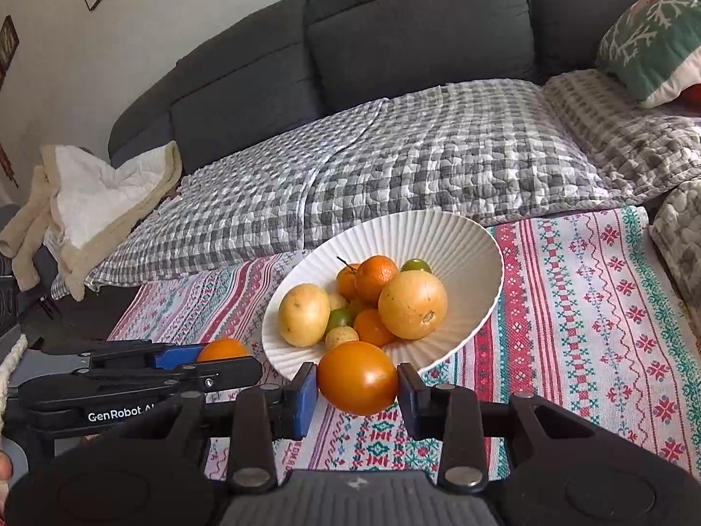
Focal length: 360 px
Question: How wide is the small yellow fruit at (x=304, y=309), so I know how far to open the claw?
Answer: Approximately 1.6 inches.

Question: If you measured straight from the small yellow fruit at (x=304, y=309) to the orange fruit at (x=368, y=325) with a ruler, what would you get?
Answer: Approximately 2.0 inches.

